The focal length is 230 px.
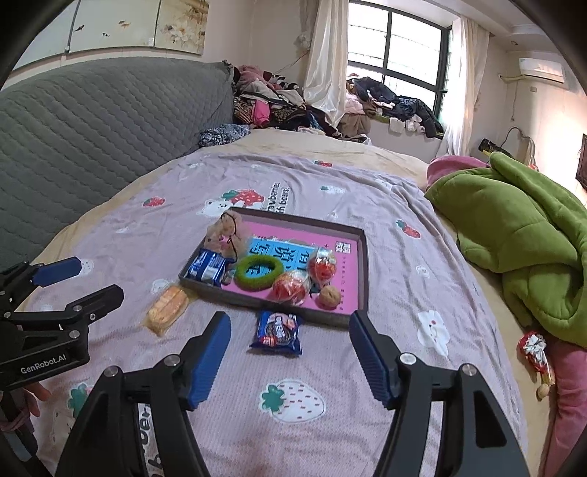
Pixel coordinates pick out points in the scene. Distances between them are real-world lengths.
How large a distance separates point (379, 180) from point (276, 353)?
2.357 feet

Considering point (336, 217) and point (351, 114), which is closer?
point (336, 217)

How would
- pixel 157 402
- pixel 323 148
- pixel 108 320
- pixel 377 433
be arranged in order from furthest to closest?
pixel 323 148
pixel 108 320
pixel 377 433
pixel 157 402

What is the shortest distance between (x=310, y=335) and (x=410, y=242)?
0.35 metres

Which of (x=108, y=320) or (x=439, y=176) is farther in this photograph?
(x=439, y=176)

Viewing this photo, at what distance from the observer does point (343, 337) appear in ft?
1.01

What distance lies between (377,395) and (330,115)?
238.2 cm

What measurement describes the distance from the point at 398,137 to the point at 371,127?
0.36m

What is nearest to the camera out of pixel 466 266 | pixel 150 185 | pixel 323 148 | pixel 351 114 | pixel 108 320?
pixel 108 320

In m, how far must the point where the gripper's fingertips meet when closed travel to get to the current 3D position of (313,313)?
0.19

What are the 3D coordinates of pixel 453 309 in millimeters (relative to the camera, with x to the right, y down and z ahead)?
(313, 102, 345)

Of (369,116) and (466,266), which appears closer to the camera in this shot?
(466,266)

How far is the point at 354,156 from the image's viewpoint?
1.06 meters

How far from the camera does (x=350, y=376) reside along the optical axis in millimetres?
257

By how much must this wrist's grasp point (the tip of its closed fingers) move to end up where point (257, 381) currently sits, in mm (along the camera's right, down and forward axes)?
(-43, 117, 115)

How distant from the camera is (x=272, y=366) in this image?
266 mm

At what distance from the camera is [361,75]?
7.369ft

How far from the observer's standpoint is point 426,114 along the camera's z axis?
6.425 ft

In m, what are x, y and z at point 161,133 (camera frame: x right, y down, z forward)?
(-0.610, -0.581, 0.813)

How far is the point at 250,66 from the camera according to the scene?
4.743ft

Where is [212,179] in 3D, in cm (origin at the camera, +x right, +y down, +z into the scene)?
(-25.1, -24.5, 65.9)

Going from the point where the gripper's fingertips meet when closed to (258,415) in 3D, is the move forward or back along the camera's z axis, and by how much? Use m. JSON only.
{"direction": "forward", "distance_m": 0.078}

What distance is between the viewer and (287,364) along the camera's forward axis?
27.1 centimetres

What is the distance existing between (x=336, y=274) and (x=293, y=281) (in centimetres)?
11.4

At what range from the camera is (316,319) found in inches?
12.52

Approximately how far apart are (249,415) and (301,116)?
6.381ft

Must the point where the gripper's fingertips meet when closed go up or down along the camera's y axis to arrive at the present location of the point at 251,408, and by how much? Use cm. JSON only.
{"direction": "down", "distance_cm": 13.9}
